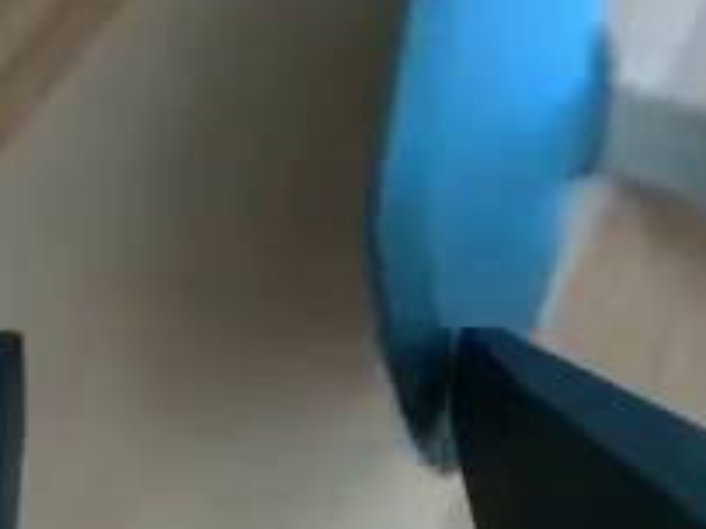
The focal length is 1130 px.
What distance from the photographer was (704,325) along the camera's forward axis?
22.0 centimetres

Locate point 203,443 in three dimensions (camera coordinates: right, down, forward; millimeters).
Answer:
(-20, 23, 145)

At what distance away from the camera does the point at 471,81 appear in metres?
0.11

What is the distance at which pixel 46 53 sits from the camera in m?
0.13

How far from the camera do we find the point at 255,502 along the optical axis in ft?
0.49

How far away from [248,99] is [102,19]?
24mm

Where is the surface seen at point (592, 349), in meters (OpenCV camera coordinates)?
(0.038, 0.014, 0.198)

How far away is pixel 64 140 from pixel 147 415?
36mm

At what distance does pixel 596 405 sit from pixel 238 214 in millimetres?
70

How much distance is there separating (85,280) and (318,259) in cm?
3.7

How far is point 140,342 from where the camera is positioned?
0.14 m

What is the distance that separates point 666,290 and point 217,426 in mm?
99

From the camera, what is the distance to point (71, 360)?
132 mm

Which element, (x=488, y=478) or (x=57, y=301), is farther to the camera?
(x=57, y=301)

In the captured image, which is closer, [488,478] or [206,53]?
[488,478]

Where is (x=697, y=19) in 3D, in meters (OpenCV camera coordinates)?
(0.064, -0.047, 0.226)

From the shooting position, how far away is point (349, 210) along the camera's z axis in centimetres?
16.5

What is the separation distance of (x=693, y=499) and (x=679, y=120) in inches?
5.59

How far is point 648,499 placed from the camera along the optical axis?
0.08 metres

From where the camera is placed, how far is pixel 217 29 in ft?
0.49
